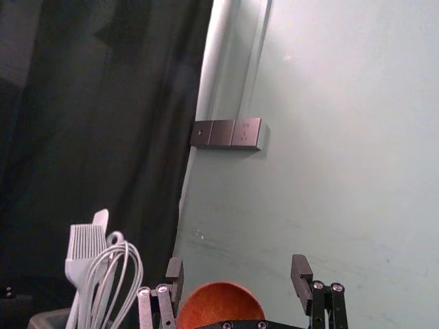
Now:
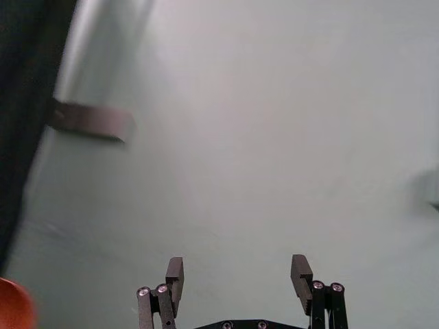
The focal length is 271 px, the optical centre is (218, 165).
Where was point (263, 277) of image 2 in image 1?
out of view
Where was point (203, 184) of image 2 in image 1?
[357, 185]
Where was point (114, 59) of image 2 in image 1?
[241, 72]
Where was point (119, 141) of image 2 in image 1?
[255, 150]
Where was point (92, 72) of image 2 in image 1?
[222, 90]
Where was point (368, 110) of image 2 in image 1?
out of view
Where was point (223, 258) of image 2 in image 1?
[399, 272]
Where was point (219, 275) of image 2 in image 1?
[396, 294]
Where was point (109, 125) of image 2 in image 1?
[245, 136]
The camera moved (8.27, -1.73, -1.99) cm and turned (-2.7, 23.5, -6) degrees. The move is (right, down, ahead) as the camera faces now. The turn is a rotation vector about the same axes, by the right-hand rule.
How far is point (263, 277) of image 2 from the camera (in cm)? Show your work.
In image 1: out of view, so can't triangulate
Depth ≈ 64.6 cm
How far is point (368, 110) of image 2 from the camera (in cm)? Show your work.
In image 1: out of view, so can't triangulate
Depth ≈ 68.2 cm
